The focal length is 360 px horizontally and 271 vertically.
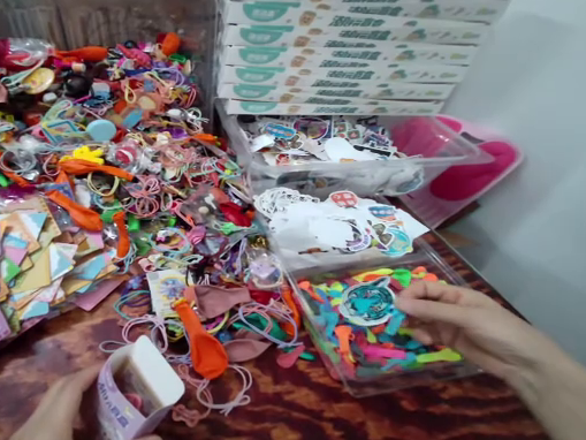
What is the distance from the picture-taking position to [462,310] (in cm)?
37.7

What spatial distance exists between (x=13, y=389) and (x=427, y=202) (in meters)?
0.976

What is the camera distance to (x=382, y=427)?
0.410m

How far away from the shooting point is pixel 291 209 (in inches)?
20.44

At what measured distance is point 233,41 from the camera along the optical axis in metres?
0.463

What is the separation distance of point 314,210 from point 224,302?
0.205 m

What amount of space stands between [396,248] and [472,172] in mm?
465

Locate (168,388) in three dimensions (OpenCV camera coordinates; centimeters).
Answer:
(-9.2, 16.7, 26.5)

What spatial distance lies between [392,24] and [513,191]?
2.084 ft

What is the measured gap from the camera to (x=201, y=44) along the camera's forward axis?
20.83 inches

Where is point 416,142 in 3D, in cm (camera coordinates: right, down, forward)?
(19.9, -17.9, 70.7)

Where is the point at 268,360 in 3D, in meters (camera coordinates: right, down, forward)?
(-0.031, 0.204, 0.420)

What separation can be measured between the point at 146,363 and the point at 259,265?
0.703 feet

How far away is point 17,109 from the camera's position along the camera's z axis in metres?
0.426

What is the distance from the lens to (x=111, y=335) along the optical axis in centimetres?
38.2

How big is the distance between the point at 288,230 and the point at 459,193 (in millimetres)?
588

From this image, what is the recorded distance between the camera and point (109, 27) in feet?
1.807

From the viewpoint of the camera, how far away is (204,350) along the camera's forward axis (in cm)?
38.0
